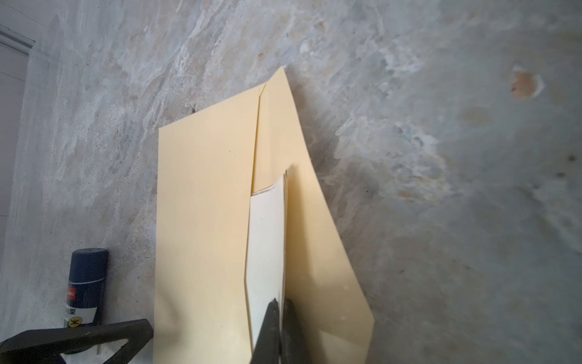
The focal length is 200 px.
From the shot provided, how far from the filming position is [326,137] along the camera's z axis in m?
0.104

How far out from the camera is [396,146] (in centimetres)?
8.8

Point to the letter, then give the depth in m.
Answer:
[268, 246], 0.108 m

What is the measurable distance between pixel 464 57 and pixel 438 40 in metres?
0.012

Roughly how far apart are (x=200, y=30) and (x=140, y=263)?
7.35 inches

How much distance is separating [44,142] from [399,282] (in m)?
0.541

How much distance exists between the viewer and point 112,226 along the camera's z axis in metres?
0.206

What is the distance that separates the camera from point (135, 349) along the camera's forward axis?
0.499 feet

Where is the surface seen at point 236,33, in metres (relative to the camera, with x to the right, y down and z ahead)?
(-0.031, -0.106, 0.143)

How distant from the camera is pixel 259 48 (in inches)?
5.15

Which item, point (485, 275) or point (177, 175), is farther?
point (177, 175)

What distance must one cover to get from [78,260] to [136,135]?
0.119m

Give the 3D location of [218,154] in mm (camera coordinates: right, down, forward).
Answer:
(-41, -26, 137)

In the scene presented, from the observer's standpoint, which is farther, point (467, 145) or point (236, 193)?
point (236, 193)

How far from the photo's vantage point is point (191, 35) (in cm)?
16.8

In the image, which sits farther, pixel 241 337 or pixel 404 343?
pixel 241 337

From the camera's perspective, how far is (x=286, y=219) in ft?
0.334

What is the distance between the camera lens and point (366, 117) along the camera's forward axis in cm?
9.5
